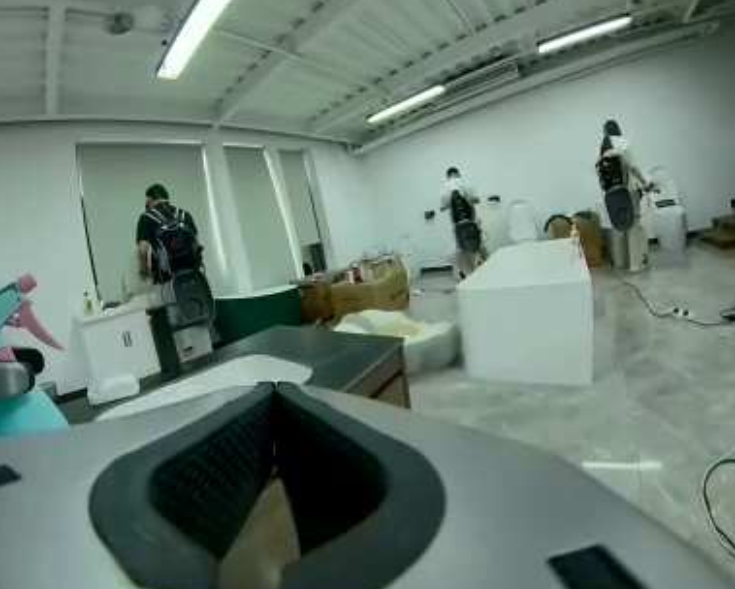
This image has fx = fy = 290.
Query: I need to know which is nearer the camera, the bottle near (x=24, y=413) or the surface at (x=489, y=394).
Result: That's the bottle near (x=24, y=413).
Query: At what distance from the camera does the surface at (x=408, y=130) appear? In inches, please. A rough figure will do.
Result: 175 in or so.
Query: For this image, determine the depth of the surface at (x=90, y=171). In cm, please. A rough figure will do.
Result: Close to 185 cm.
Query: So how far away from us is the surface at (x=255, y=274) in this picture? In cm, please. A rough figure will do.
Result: Roughly 356 cm from the viewpoint.
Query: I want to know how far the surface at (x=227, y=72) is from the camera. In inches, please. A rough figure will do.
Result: That's 86 in.
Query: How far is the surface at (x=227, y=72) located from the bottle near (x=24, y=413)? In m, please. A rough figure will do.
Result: About 3.29 m.
